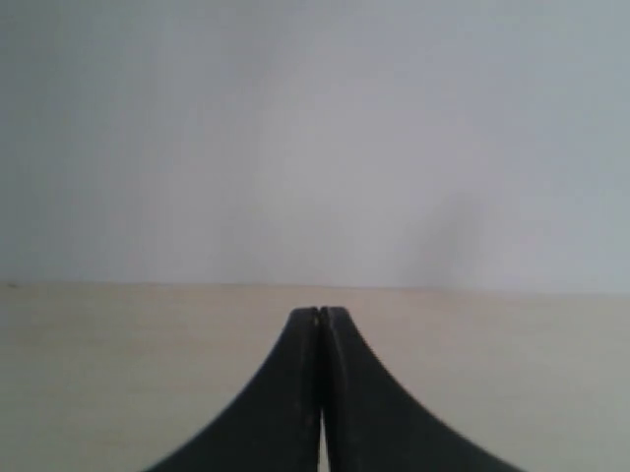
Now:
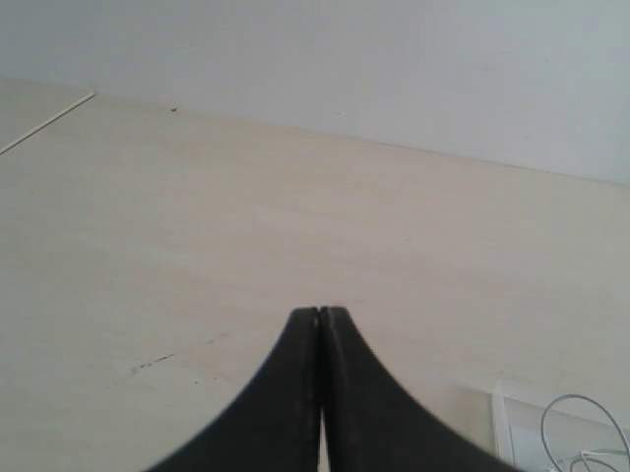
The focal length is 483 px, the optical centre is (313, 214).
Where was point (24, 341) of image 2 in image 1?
out of view
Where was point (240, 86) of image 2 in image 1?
[94, 259]
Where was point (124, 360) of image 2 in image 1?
out of view
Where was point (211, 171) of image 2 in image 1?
[73, 362]
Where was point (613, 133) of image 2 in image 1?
[404, 261]
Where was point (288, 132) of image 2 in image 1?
[145, 294]
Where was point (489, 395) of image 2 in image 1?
out of view
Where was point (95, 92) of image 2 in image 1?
out of view
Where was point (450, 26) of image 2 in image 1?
[271, 200]
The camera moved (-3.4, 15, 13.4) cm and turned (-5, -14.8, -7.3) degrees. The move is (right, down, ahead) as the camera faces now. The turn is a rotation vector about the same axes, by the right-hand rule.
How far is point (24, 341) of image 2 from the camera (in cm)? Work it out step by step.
Match in image 1: out of view, so can't triangulate
Depth by eye ≈ 32.9 cm
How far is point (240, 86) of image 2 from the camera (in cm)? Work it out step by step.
Match in image 1: (94, 259)
Lens distortion: small
With the camera's turn undone = (94, 259) rotated by (5, 14.8, 7.3) degrees = (230, 196)
Parallax in y = 196 − 86 = 110 px
Pixels from centre = 196 − 214 = -18 px
Depth = (focal length × move down − pixels from centre × move ahead) / parallax = (483 × 15 − (-18) × 13.4) / 110 = (7245 − (-241.2)) / 110 = 7486.2 / 110 = 68.1 cm
